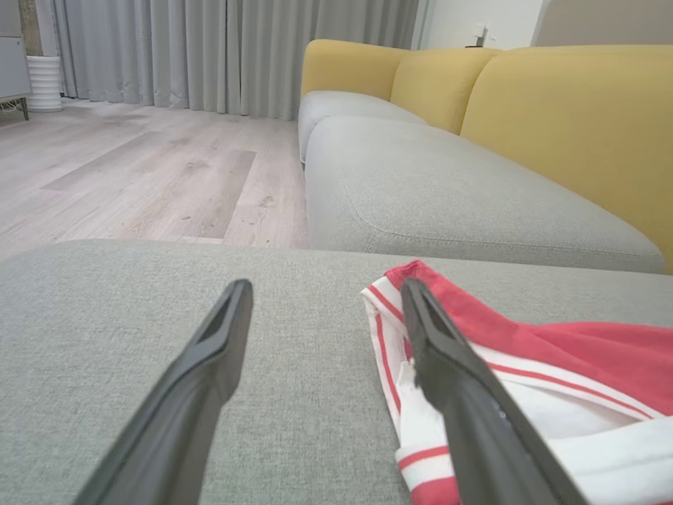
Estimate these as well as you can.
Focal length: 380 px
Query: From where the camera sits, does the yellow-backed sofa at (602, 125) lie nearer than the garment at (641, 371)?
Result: No
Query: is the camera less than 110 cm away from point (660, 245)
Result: Yes
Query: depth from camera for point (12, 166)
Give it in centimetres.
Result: 148.7
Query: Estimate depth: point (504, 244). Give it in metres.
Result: 0.558
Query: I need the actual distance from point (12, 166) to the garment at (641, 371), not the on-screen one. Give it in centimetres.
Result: 203.2
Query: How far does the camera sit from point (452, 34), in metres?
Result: 2.452
